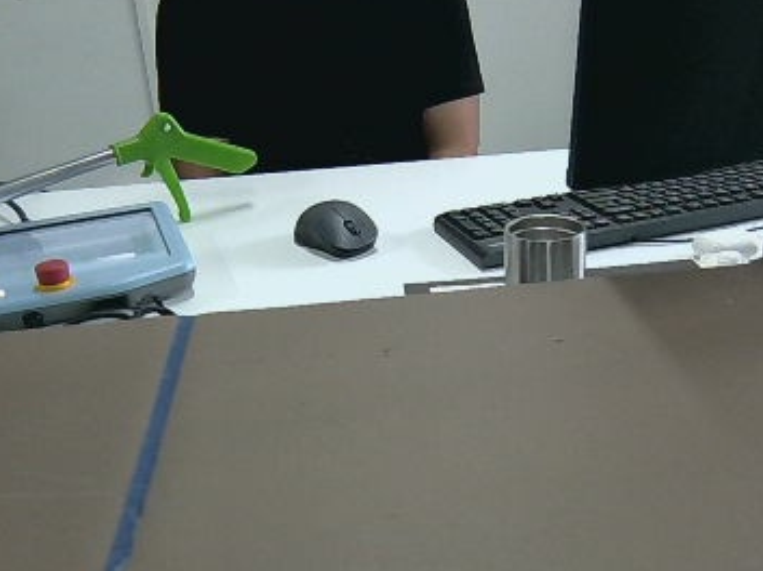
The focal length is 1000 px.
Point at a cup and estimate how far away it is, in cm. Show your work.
Position in the image: (543, 245)
Edges: (504, 248), (584, 248)
Apparent size = 584 - 504 = 80 px
True size: about 5.5 cm
Depth = focal length * true size / apparent size = 1000 * 5.5 / 80 = 68.8 cm
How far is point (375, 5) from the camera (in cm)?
141.4
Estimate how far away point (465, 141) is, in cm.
147.6
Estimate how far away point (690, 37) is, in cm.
68.4
